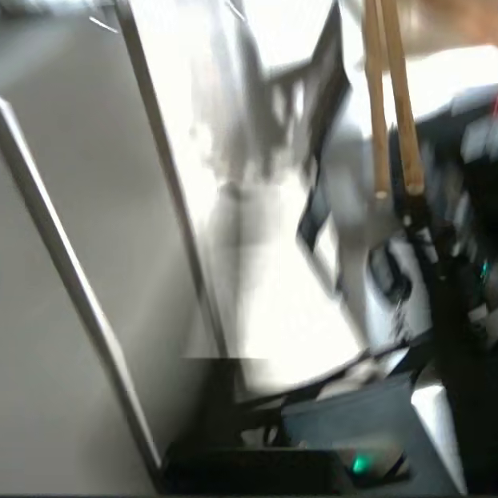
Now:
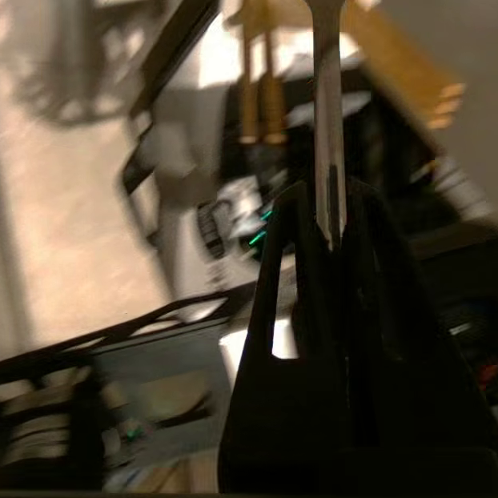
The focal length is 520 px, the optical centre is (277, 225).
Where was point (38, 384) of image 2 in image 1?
[236, 435]
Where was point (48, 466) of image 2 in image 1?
out of view
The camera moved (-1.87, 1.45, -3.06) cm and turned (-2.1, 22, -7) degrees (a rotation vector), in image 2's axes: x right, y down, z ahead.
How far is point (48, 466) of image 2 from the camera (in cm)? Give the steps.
Same point in image 1: out of view, so can't triangulate
Depth ≈ 36.3 cm
